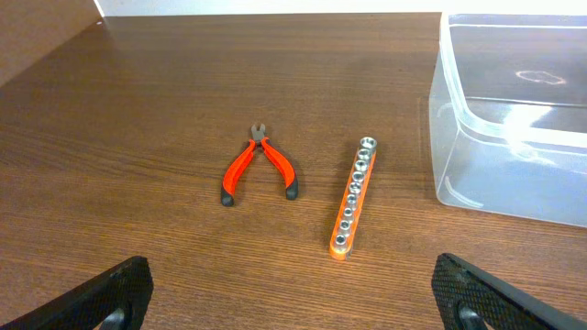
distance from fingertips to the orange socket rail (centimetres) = 14.1
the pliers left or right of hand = left
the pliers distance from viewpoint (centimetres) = 32.1
